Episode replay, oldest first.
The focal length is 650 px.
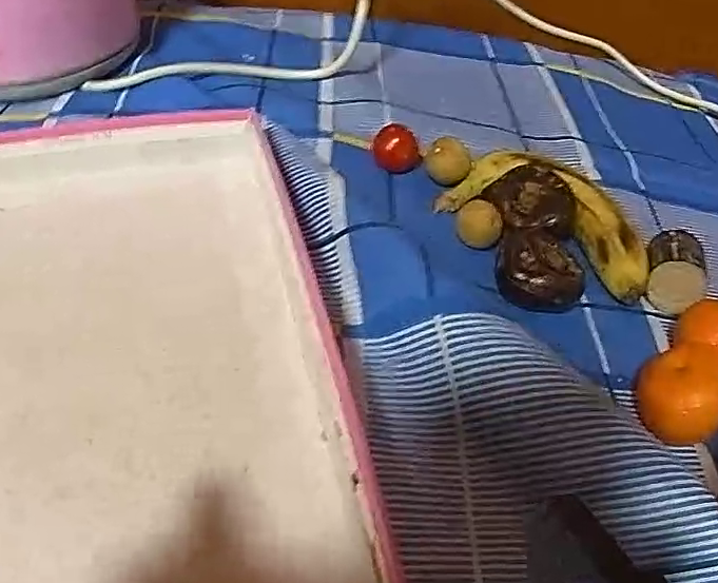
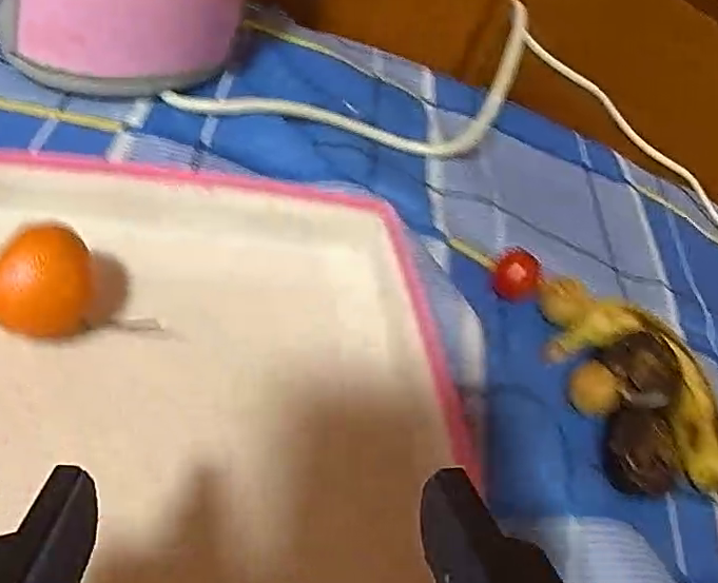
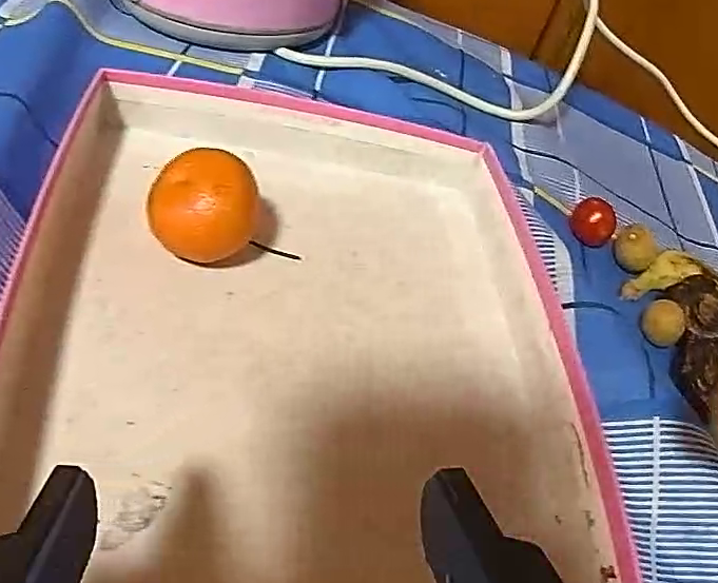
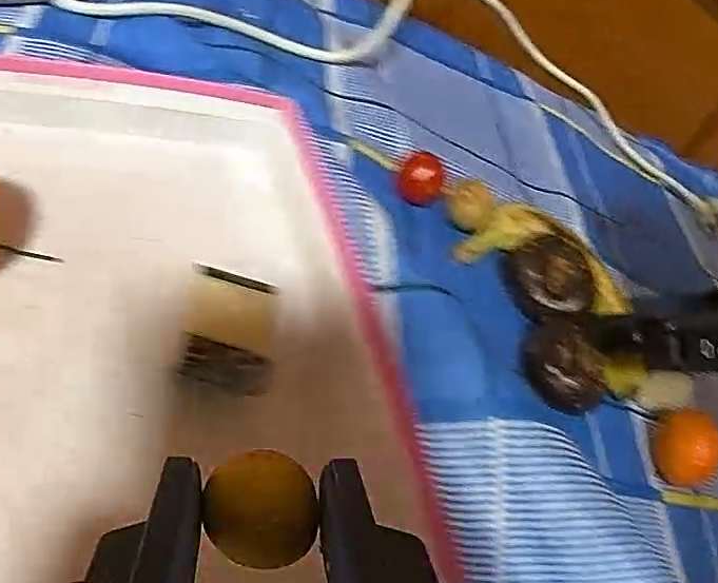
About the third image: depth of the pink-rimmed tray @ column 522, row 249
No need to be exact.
27 centimetres.

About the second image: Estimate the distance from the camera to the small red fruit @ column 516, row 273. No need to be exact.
31 centimetres.

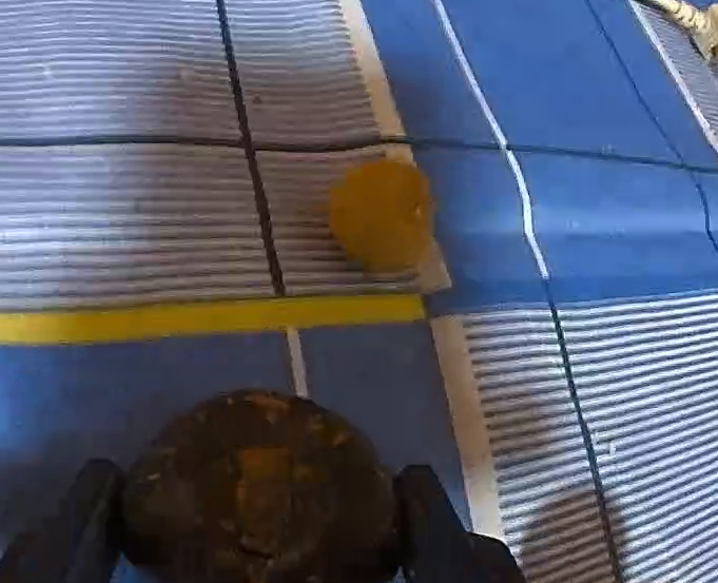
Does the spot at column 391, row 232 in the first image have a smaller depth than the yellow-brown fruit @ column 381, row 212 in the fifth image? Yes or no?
No.

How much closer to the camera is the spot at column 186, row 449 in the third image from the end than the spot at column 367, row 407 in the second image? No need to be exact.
5 centimetres.

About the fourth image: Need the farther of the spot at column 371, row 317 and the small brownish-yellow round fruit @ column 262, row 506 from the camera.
The spot at column 371, row 317.

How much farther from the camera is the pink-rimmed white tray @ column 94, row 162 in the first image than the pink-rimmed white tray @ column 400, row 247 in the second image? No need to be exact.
4 centimetres.

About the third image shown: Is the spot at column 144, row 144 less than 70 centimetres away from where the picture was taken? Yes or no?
Yes.

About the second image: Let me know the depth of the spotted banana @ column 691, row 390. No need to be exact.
30 centimetres.

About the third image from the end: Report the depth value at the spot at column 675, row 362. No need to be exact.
30 centimetres.

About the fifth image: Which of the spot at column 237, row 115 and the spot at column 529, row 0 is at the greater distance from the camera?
The spot at column 529, row 0.

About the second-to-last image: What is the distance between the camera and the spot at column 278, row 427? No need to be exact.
20 centimetres.

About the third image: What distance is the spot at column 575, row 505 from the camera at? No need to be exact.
20 centimetres.

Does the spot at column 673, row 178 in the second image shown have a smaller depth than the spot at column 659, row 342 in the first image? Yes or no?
No.

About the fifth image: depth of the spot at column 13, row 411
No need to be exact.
11 centimetres.

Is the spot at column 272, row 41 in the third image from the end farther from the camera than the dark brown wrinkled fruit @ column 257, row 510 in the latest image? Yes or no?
Yes.

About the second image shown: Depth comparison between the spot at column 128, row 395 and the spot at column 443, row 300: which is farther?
The spot at column 443, row 300.

